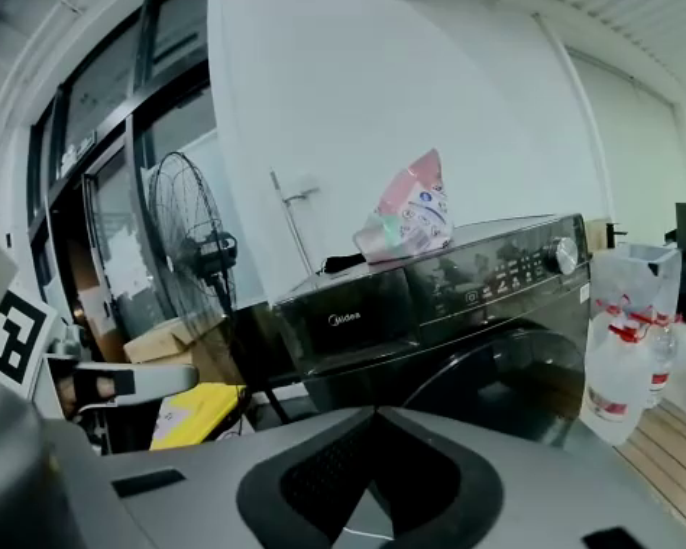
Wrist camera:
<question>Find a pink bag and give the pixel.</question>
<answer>407,220</answer>
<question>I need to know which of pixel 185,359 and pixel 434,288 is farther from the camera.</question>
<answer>pixel 185,359</answer>
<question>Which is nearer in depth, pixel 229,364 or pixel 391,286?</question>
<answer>pixel 391,286</answer>
